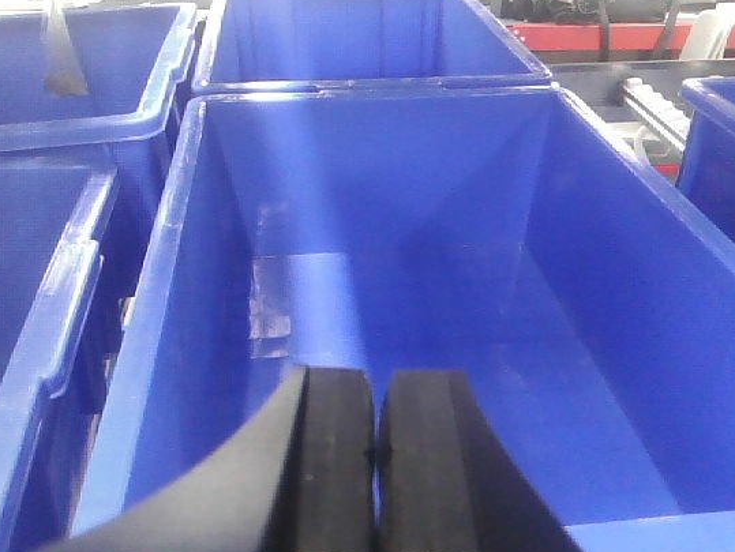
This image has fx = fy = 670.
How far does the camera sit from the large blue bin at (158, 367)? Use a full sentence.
Relative to the camera, the large blue bin at (158, 367) sits at a depth of 0.326 metres.
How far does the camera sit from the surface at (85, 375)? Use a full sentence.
Relative to the camera, the surface at (85, 375) sits at a depth of 0.380 metres.
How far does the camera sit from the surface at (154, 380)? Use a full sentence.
Relative to the camera, the surface at (154, 380) sits at a depth of 0.318 metres.
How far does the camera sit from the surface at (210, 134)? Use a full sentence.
Relative to the camera, the surface at (210, 134) sits at a depth of 0.589 metres.
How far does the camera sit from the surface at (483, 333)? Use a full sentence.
Relative to the camera, the surface at (483, 333) sits at a depth of 0.601 metres.
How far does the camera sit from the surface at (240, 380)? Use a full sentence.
Relative to the camera, the surface at (240, 380) sits at a depth of 0.546 metres.
